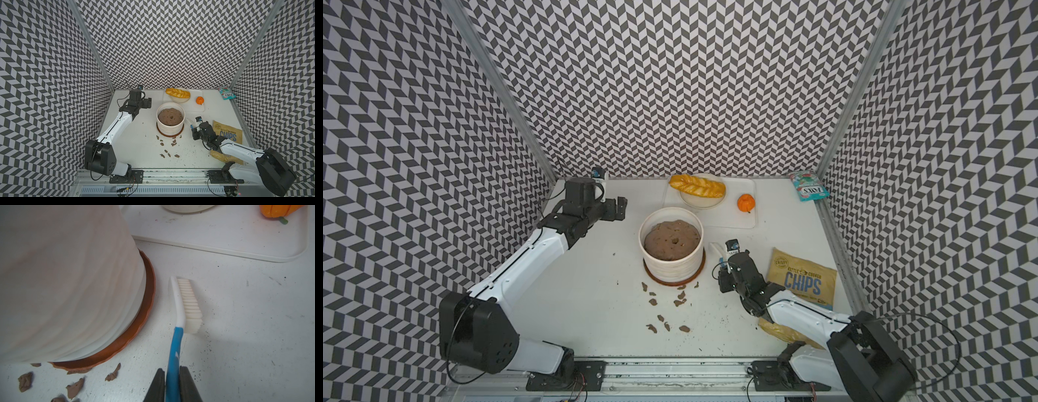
**Question:** In which lateral direction, left or right, does the brush at [178, 301] sit relative to the gripper?
**Answer:** right

**Question:** Left or right: where is the ceramic pot at [68, 281] relative to the jaws?
**Answer:** left

**Question:** up/down in my cam frame to face the ceramic pot at [68, 281]
**Answer:** up

